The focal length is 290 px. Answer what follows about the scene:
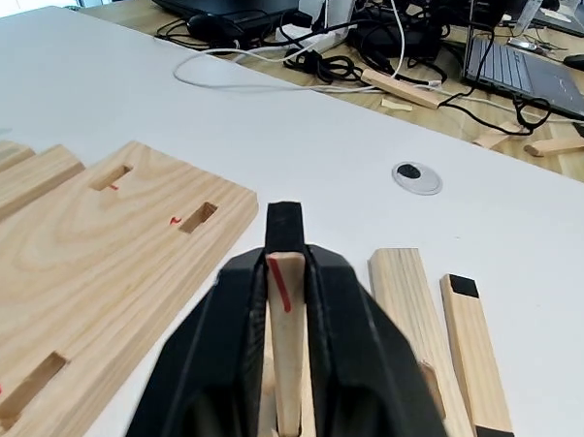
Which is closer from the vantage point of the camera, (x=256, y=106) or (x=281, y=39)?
(x=256, y=106)

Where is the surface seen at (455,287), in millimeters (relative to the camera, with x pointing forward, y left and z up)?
(235, -130, -55)

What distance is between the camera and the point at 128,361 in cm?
16.7

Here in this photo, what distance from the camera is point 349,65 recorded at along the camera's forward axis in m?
0.53

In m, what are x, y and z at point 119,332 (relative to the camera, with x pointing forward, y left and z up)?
(0.165, 0.099, -0.066)

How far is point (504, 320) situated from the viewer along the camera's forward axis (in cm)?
23.1

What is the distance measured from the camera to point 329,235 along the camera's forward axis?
0.27 m

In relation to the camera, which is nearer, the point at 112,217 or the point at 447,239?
the point at 112,217

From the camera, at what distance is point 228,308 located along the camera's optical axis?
6.5 centimetres

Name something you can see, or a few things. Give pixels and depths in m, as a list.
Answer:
- crossbar [287,353]: 0.103 m

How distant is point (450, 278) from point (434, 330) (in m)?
0.06

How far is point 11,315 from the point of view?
0.16 metres

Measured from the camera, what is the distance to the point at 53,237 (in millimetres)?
202

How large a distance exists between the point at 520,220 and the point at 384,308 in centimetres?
22.1

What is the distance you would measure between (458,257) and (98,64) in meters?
0.54

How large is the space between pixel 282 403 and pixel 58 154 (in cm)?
28.5

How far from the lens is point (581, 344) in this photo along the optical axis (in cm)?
22.3

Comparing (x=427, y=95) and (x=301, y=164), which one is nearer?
(x=301, y=164)
